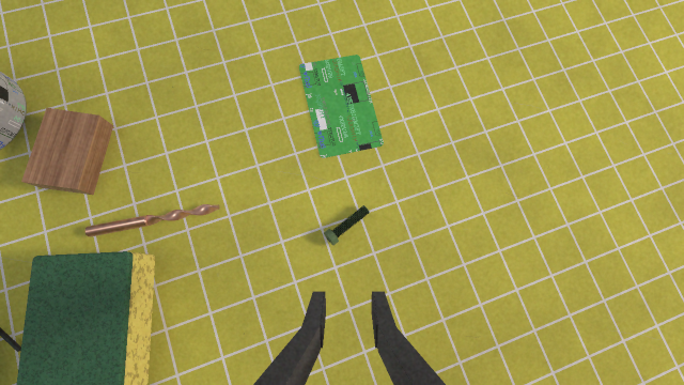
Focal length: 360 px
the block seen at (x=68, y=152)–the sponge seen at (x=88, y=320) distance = 12.1 centimeters
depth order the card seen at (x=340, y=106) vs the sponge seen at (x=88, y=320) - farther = the card
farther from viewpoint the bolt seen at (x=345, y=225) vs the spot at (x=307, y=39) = the spot at (x=307, y=39)
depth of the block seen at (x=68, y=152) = 25.7 centimeters
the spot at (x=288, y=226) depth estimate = 27.6 centimeters
